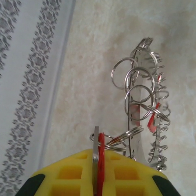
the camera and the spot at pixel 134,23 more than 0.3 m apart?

Yes.

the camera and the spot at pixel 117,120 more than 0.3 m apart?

Yes.

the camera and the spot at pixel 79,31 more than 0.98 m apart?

No.

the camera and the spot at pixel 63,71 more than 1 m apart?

No.

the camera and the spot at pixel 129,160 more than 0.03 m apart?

Yes.

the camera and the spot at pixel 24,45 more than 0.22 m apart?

Yes.

